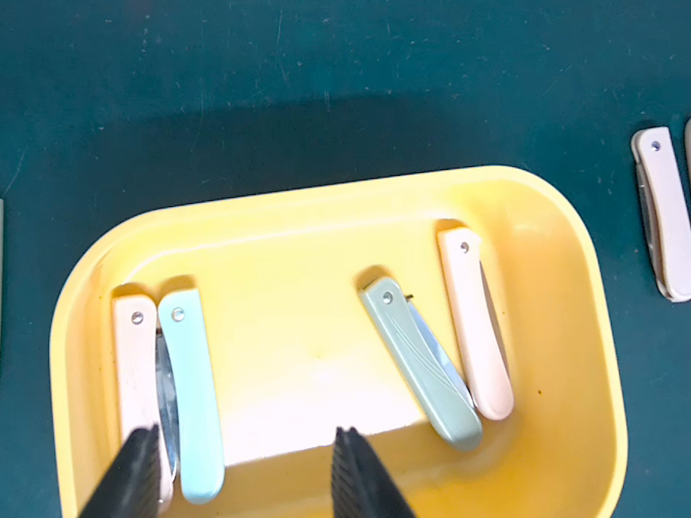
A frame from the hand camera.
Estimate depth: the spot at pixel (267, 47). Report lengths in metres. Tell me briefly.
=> Maybe 0.267 meters.
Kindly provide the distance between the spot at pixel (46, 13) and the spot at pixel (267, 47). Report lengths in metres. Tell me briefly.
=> Roughly 0.119 meters.
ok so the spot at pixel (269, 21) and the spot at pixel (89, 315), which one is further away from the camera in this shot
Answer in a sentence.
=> The farther one is the spot at pixel (269, 21).
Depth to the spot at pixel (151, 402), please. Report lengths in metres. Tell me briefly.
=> Maybe 0.245 meters.
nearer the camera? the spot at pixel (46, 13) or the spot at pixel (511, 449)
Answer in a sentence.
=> I'd say the spot at pixel (46, 13).
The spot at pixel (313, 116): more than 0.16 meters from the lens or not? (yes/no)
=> yes
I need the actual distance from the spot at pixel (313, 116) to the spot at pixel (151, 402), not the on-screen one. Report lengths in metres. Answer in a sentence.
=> The distance is about 0.162 meters.
